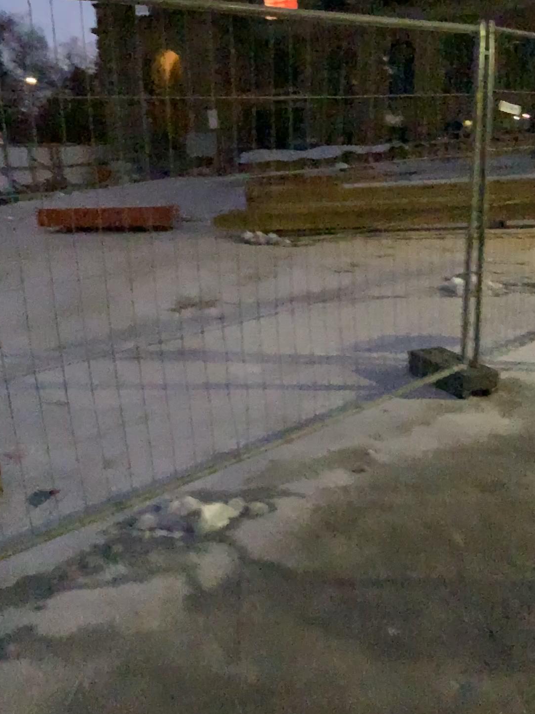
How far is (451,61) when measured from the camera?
3.95m

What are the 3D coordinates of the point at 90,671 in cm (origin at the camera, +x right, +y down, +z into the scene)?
(-52, 92, 228)

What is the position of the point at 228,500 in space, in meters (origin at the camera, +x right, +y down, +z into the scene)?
(-0.17, 0.62, 3.37)

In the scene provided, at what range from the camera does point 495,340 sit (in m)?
4.75

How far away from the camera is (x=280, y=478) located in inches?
141

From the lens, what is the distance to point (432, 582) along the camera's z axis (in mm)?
2675

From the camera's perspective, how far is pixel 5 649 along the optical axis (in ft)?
7.91

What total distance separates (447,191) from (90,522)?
2.44m

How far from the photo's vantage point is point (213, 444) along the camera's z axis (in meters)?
3.97

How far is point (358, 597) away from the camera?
261cm

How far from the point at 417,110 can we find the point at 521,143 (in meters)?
1.08

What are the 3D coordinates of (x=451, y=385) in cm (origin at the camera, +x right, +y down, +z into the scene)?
(104, 16, 449)

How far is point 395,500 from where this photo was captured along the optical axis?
3.30 metres

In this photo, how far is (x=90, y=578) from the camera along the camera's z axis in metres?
2.81

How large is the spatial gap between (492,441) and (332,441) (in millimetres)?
785
